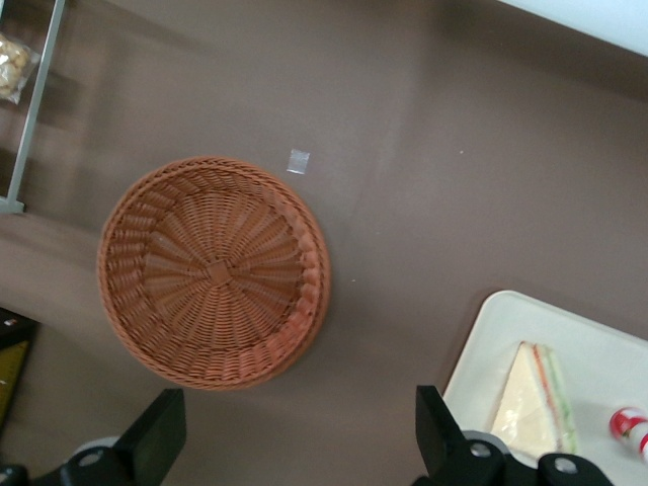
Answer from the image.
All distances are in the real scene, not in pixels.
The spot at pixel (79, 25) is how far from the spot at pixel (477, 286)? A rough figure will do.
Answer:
25 inches
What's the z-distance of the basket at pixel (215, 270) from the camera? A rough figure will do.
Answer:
21 inches
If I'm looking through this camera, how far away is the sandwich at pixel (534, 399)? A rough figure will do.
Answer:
21 inches
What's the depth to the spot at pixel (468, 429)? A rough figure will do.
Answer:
21 inches
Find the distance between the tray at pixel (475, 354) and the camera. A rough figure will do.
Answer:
21 inches
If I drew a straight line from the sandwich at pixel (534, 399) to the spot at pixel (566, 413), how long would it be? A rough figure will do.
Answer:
2 inches
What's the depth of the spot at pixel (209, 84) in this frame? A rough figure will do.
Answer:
21 inches
